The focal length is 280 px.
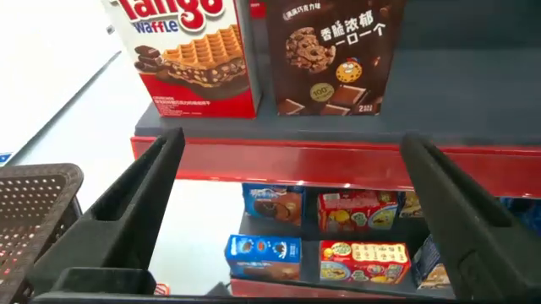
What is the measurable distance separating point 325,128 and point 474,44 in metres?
0.213

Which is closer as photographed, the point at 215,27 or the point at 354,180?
the point at 215,27

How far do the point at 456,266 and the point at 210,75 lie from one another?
201mm

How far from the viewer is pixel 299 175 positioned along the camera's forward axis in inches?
9.61

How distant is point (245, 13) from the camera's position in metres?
0.212

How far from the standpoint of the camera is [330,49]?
199mm

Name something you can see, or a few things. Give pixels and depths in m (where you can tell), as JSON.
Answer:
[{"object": "wafer box", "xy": [190, 55], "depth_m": 0.213}, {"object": "brown cookie box", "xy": [333, 55], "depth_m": 0.202}, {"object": "dark mesh basket", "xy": [35, 203]}]

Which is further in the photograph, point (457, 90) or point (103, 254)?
point (457, 90)

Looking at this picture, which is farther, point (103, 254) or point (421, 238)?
point (421, 238)

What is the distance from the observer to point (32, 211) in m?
0.353

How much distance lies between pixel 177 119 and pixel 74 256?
0.206 m

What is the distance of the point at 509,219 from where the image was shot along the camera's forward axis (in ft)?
0.261

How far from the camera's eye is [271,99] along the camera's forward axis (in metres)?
0.266

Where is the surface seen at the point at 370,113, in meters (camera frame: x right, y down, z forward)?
(0.087, -0.037, 0.238)

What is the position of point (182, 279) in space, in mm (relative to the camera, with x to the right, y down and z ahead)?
(-321, 455, 1012)

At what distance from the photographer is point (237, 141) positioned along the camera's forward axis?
0.242m

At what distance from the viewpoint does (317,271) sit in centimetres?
52.5

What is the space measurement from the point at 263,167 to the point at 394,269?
1.187 feet
